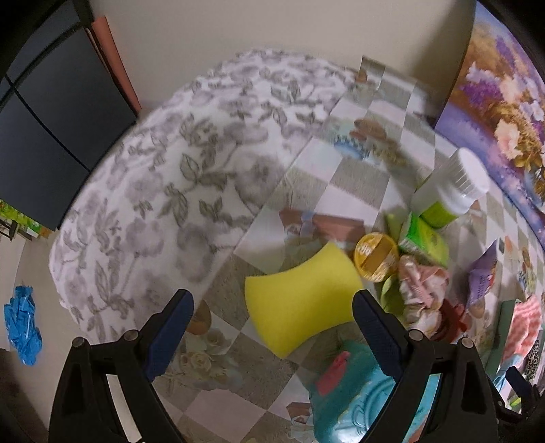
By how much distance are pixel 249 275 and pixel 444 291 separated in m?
0.191

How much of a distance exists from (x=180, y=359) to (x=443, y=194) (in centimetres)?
31.1

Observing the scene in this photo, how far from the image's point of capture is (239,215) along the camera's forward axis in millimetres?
223

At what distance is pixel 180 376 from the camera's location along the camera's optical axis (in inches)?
6.54

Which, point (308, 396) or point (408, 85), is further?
point (408, 85)

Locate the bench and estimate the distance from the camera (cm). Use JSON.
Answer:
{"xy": [347, 191], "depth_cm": 22.6}

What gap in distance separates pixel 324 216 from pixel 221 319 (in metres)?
0.149

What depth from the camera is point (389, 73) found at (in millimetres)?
266

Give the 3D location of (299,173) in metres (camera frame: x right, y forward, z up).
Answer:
(0.033, 0.237, 0.071)

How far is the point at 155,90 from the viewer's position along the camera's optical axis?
30.88 inches

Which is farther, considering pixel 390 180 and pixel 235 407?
pixel 390 180

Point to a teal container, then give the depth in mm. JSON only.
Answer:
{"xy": [354, 402], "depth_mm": 85}

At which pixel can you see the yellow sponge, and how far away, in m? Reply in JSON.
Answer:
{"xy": [301, 302], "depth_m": 0.157}

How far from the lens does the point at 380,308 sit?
3.41 inches

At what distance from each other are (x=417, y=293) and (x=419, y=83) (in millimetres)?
386

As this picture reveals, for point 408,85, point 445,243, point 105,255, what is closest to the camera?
point 445,243

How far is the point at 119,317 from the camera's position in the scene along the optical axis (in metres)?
0.188

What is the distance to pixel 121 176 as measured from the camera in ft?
0.850

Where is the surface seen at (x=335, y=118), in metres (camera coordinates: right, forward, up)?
(0.096, 0.270, 0.174)

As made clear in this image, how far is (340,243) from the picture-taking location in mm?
206
